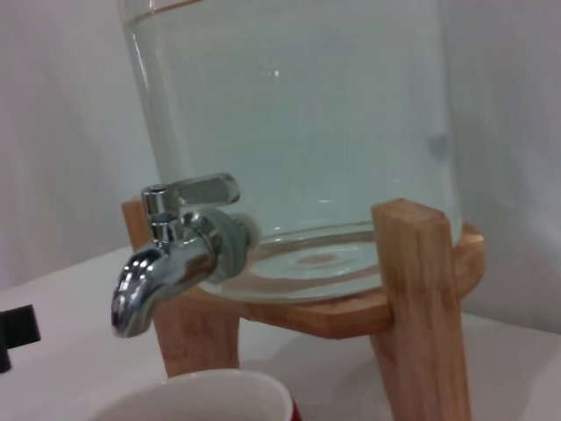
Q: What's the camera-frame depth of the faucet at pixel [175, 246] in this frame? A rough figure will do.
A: approx. 0.22 meters
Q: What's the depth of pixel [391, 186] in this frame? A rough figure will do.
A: approx. 0.23 meters
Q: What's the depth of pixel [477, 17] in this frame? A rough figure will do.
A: approx. 0.34 meters
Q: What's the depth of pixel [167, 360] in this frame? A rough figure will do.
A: approx. 0.33 meters
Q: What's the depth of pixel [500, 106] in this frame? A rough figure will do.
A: approx. 0.35 meters
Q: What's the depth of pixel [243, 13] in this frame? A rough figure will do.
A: approx. 0.20 meters
